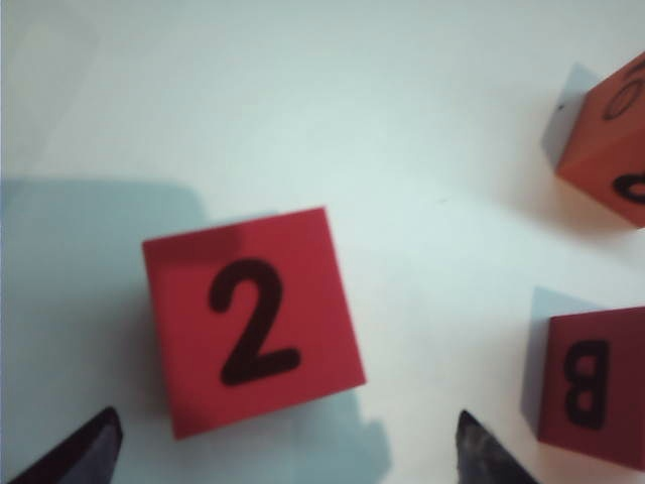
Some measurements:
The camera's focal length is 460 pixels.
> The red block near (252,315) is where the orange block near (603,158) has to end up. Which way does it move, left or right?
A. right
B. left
B
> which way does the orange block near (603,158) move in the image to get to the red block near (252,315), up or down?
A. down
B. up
A
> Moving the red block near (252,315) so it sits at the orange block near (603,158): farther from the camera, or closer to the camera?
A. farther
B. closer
A
